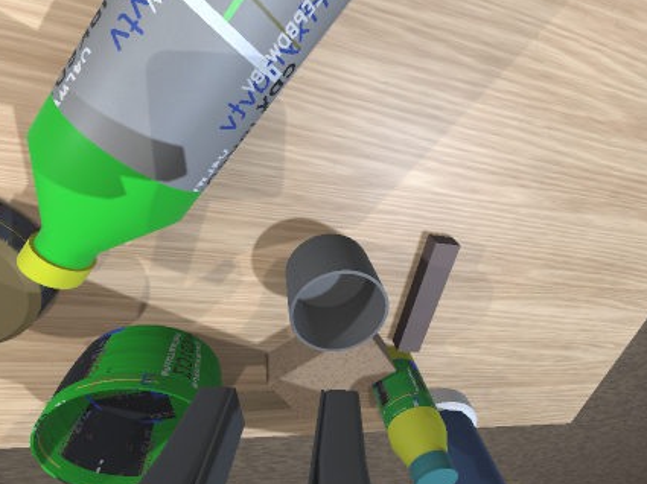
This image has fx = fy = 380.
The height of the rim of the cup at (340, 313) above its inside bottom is 47 millimetres.
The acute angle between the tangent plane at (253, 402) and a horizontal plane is 90 deg.
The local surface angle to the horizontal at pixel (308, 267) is 90 deg.
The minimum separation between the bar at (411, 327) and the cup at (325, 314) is 38 millimetres.
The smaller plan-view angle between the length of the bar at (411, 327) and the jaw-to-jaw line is 77 deg.
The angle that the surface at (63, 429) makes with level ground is 88 deg.
